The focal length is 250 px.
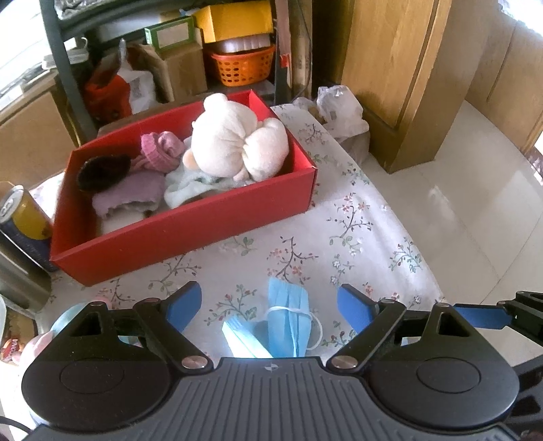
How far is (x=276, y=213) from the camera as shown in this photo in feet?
0.90

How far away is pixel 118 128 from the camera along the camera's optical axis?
42.9 cm

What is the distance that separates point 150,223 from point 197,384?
0.18 metres

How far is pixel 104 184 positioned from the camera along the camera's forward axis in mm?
265

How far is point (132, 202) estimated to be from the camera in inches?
10.09

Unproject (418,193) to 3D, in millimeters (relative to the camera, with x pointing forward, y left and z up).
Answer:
(679, -451, 109)

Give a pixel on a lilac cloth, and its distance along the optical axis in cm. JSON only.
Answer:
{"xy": [129, 195], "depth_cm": 25.9}

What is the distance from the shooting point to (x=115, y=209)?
0.26 meters

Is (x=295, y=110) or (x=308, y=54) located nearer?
(x=295, y=110)

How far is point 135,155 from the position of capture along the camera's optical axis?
32.8cm

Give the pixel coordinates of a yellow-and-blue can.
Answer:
(23, 224)

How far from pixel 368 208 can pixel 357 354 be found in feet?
0.87

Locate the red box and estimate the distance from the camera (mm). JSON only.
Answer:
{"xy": [190, 237], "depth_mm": 246}

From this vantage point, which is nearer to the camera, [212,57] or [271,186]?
[271,186]

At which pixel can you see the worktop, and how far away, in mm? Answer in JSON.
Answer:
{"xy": [356, 217], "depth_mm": 292}

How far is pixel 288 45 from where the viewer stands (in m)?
0.53

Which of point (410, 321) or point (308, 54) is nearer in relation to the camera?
point (410, 321)

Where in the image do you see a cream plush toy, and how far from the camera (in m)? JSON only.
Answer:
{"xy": [234, 142], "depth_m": 0.238}

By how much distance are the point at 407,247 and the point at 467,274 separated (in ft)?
1.57

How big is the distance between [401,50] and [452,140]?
24.17 inches

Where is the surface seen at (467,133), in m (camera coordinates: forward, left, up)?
(0.919, -0.984, 0.476)

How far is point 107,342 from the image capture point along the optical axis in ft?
0.20
